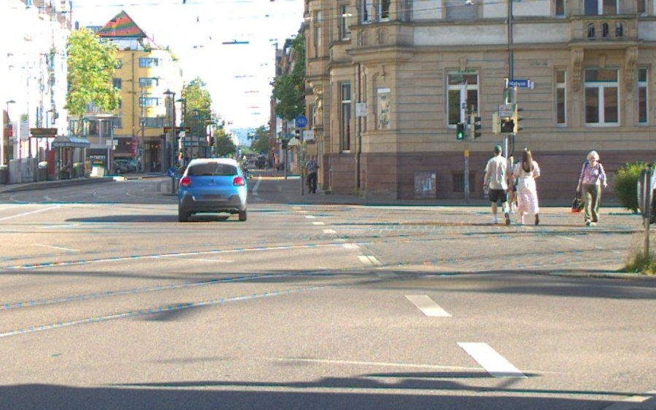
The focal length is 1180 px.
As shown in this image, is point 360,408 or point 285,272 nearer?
point 360,408

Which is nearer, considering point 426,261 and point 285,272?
point 285,272

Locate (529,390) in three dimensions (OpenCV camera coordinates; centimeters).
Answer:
(138, 121, 825)

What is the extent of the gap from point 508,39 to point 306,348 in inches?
1415

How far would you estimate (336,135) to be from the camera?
170 ft

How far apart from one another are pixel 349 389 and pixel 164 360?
1.74 metres

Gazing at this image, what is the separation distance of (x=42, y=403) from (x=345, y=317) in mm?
4558

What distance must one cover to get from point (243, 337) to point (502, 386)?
2.77 metres

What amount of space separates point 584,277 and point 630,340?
15.1 feet

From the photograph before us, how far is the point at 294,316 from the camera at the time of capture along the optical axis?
38.0 ft

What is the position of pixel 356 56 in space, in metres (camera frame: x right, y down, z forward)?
(1.08, -5.45, 45.11)

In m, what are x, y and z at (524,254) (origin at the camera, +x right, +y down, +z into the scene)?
(3.10, 0.74, 18.93)

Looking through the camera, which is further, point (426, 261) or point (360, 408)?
point (426, 261)

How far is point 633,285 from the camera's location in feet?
48.2

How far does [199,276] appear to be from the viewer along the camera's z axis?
50.7 feet

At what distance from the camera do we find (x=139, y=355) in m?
9.24

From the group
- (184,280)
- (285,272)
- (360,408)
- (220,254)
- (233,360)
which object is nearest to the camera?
(360,408)

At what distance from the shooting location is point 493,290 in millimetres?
13744

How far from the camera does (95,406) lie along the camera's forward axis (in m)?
7.40

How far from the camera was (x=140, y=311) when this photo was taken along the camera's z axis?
11.9 m

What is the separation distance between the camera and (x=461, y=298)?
13.2 meters

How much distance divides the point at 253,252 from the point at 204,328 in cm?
899

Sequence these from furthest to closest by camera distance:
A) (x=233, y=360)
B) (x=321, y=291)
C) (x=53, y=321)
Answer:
1. (x=321, y=291)
2. (x=53, y=321)
3. (x=233, y=360)
